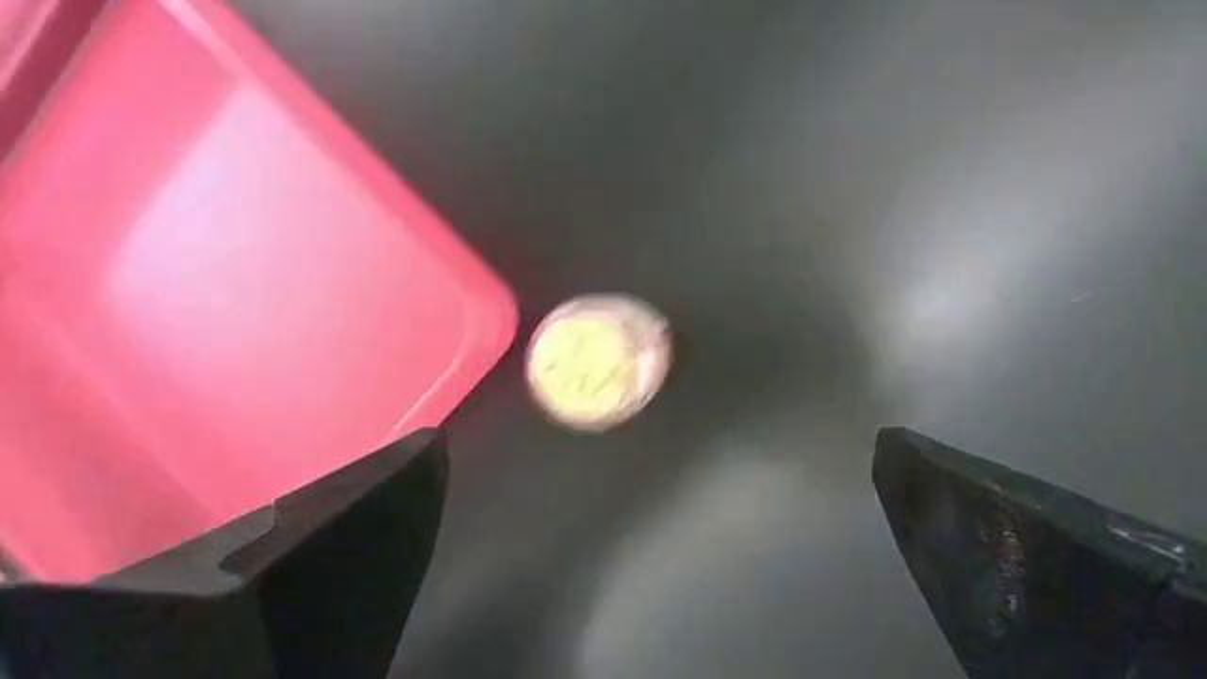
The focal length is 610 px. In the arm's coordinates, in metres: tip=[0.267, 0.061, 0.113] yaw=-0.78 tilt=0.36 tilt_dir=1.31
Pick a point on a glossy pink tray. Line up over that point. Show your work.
Glossy pink tray: pixel (257, 319)
Going straight down, the gripper lands at: (698, 385)
Gap right in the image: about -0.185 m
Gap up in the image: about 0.026 m
Image right, in the arm's axes = (cos(yaw), sin(yaw)) = (cos(-0.78), sin(-0.78)) = (0.711, -0.703)
Image up, in the arm's axes = (-sin(yaw), cos(yaw)) = (0.703, 0.711)
Move = gap right * image right + gap up * image up = -0.185 * (0.711, -0.703) + 0.026 * (0.703, 0.711) = (-0.113, 0.149) m
Target = tip + move = (0.267, 0.061) + (-0.113, 0.149) = (0.154, 0.210) m
Distance to move = sqrt((-0.113)^2 + 0.149^2) = 0.187 m
Lined up already (within 0.02 m)? 0.187 >= 0.02, so no
